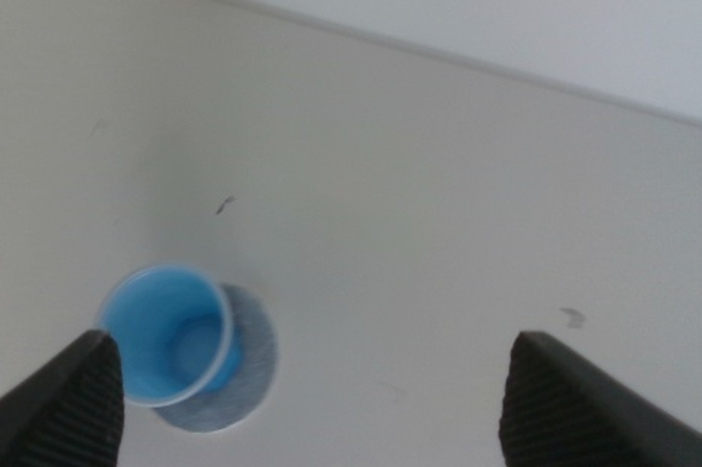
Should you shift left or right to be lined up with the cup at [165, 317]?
left
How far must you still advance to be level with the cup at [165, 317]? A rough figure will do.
0.23 meters
